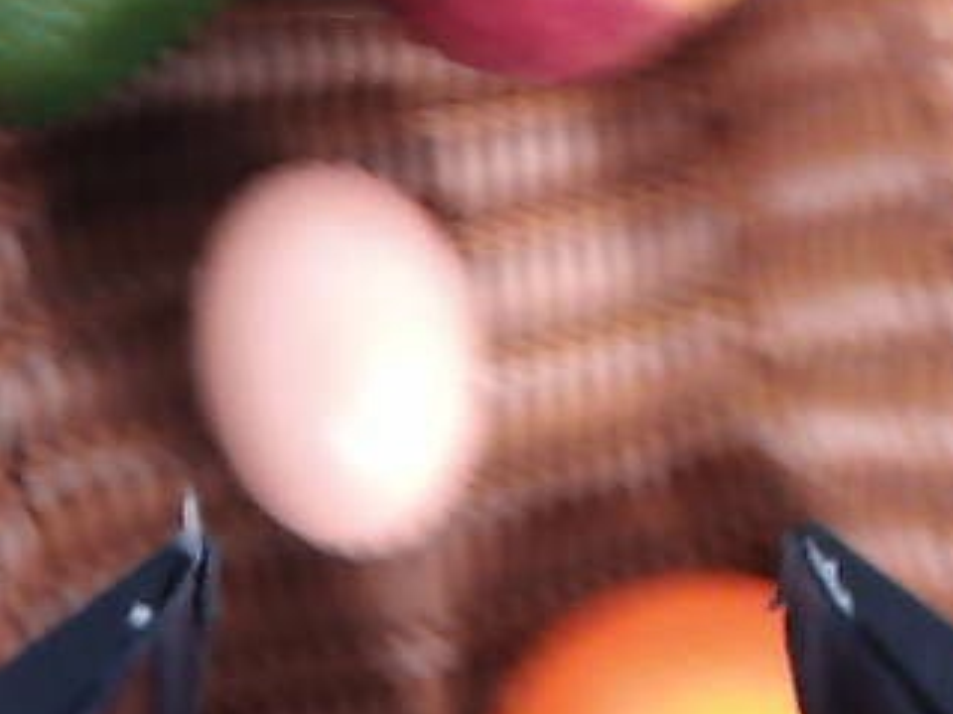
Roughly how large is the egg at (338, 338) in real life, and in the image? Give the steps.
Real size ≈ 5.9 cm
Edge pixels: (338, 165), (338, 551)
Apparent size = 551 − 165 = 386 px
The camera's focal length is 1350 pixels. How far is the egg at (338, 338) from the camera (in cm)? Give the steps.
Distance = focal length × real size / apparent size = 1350 × 5.9 / 386 = 20.6 cm
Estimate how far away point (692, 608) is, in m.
0.206
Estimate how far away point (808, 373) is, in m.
0.235
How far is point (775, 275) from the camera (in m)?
0.240
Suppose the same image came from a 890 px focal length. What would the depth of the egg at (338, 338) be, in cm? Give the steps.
Distance = focal length × real size / apparent size = 890 × 5.9 / 386 = 13.6 cm
